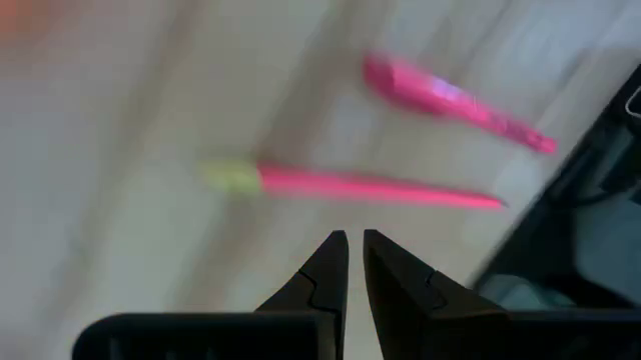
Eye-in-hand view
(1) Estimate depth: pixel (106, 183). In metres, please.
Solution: Roughly 0.135 metres.
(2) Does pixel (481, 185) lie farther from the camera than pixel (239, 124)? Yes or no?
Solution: yes
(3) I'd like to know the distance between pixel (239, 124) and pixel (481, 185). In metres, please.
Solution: Around 0.152 metres, point to point.
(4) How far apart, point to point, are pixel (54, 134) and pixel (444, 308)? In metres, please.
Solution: The distance is about 0.145 metres.
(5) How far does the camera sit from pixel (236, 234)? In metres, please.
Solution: 0.165 metres or so.
